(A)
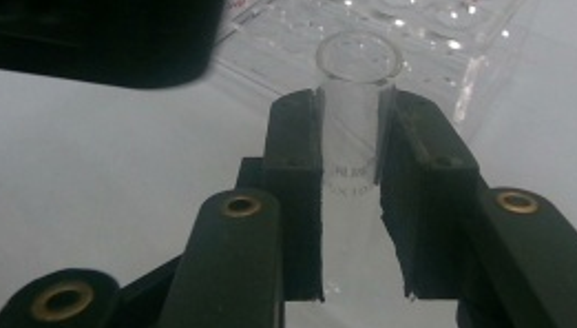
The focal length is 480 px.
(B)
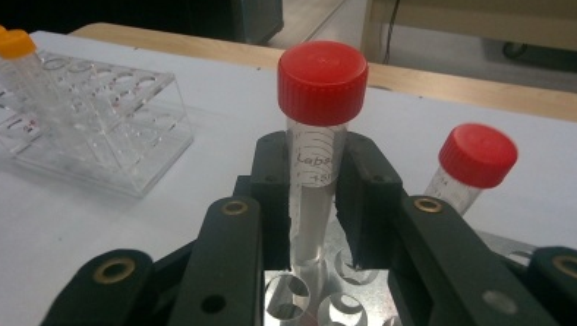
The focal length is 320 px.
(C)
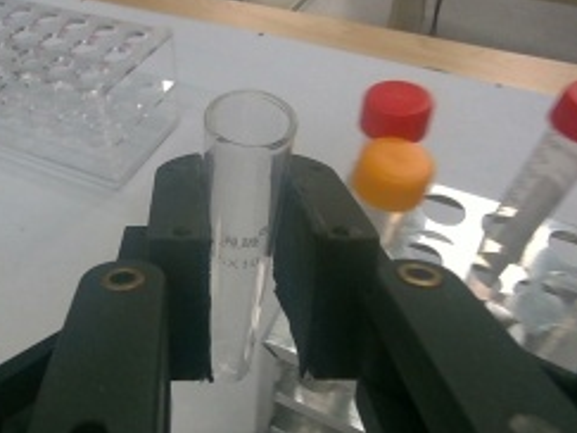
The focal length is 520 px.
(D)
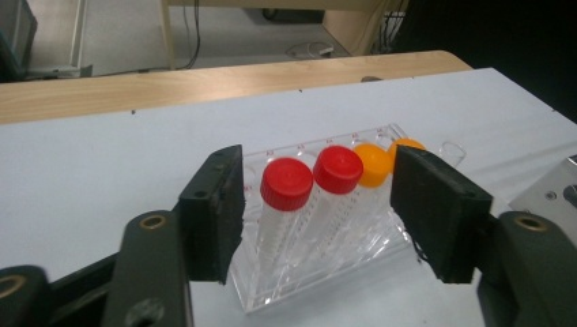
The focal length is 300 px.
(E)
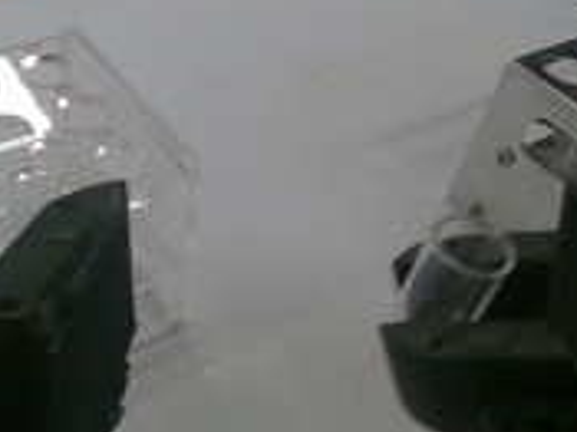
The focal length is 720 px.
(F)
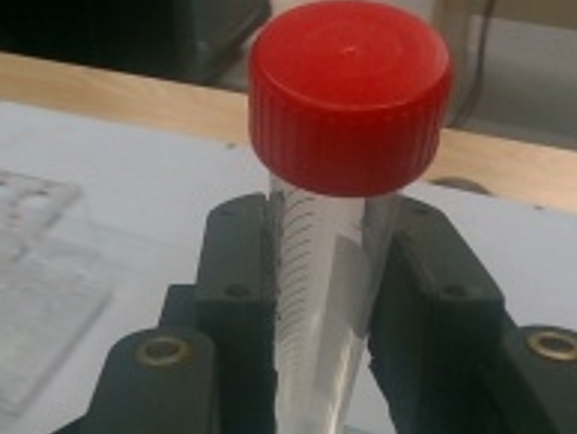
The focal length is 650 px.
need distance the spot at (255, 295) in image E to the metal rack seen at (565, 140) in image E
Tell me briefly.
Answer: Estimated: 0.128 m.
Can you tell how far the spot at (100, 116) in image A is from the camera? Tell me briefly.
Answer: The spot at (100, 116) in image A sits about 0.249 m away.
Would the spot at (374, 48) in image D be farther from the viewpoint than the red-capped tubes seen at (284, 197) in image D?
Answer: Yes.
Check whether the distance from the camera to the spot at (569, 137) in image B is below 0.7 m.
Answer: Yes.
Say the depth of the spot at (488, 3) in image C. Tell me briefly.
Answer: Estimated at 2.263 m.
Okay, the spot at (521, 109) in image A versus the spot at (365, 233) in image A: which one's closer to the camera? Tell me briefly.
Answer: The spot at (365, 233) in image A sits closer.
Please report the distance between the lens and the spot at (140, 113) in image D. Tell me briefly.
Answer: 0.312 m from the camera.
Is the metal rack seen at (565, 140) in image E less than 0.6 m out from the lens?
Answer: Yes.
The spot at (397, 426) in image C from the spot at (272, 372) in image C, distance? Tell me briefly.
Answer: Around 0.109 m.
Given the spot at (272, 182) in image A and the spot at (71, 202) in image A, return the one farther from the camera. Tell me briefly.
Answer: My answer is the spot at (71, 202) in image A.
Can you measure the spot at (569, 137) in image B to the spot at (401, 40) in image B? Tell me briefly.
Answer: ~2.013 m
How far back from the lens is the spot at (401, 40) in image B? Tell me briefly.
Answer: Estimated at 2.090 m.
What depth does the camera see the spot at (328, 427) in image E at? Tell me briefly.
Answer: Estimated at 0.231 m.
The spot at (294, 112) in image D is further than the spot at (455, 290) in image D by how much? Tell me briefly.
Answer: That's about 0.120 m.
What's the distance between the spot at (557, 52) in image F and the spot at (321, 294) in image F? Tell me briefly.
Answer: Around 2.301 m, point to point.
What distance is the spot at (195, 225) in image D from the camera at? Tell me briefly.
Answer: Estimated at 0.074 m.
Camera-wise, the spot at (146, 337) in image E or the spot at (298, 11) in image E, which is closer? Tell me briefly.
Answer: Pretty sure it's the spot at (146, 337) in image E.
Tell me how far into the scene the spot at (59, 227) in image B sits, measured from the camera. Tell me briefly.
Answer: Close to 0.243 m.
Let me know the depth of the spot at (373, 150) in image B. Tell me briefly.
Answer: The depth is 0.091 m.
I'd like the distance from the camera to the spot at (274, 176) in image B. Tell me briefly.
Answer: 0.079 m.
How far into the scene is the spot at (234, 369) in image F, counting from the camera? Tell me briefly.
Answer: The camera is 0.077 m from the spot at (234, 369) in image F.
